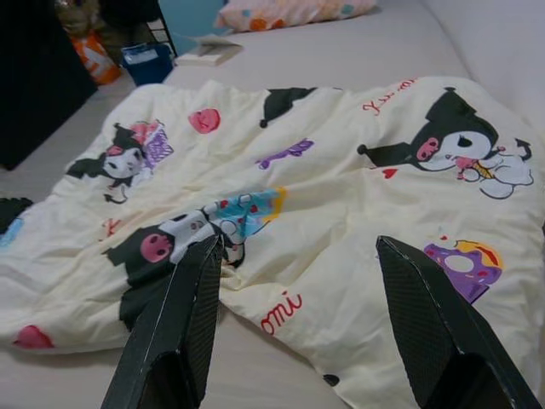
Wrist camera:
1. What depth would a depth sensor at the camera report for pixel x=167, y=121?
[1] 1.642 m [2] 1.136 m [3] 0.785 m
[3]
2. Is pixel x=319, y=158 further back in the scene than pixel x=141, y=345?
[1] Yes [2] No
[1]
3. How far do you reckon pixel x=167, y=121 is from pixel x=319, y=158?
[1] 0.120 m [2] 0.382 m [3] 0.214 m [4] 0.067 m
[2]
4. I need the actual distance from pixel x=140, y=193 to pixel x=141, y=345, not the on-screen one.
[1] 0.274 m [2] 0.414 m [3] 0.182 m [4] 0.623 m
[4]
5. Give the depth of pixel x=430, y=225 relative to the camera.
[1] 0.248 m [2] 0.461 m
[2]
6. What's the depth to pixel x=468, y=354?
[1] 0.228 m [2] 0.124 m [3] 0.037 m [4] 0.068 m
[4]
